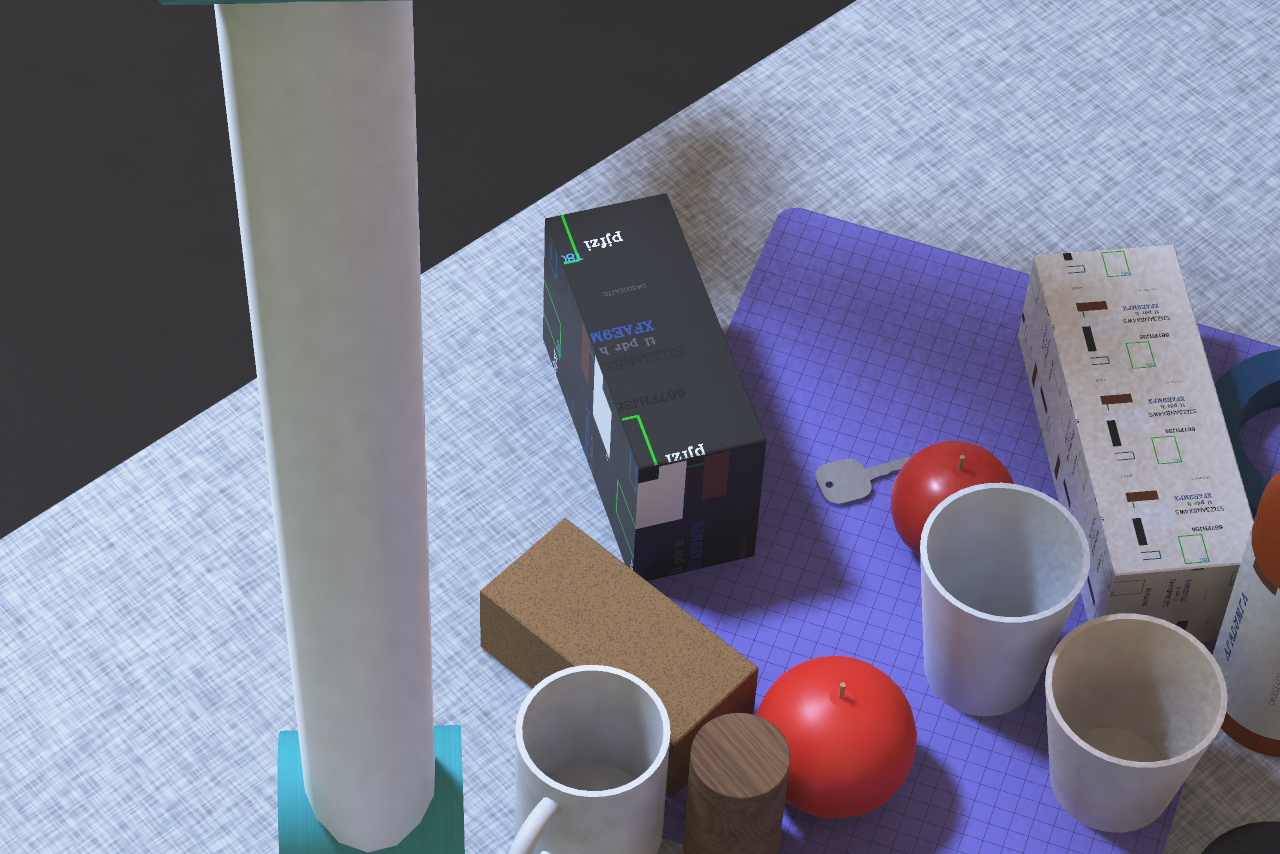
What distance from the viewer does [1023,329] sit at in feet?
5.747

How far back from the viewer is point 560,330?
5.585ft

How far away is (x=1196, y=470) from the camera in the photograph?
163.5 centimetres

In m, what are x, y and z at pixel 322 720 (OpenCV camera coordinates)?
(-0.121, 0.112, 1.283)

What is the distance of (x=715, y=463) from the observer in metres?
1.602

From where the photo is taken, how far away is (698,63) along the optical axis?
8.856ft

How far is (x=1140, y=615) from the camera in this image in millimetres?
1568

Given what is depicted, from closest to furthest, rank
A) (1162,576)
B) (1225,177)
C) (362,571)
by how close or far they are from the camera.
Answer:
(362,571), (1162,576), (1225,177)

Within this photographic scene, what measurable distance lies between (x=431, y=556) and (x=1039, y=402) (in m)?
0.322

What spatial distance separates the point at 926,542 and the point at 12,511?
1.030m

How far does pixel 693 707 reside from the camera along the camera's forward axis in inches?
61.60

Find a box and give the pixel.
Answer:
[613,627]

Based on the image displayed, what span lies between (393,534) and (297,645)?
105 mm

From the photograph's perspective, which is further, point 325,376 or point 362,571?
point 362,571

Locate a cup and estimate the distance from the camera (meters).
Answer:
(1130,715), 1.611 meters

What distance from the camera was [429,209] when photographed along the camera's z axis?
2598 mm

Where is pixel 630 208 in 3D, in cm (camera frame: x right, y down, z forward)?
(-0.5, -10.9, 168.3)

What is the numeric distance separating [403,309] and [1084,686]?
2.115 feet

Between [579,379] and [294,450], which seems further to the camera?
[579,379]
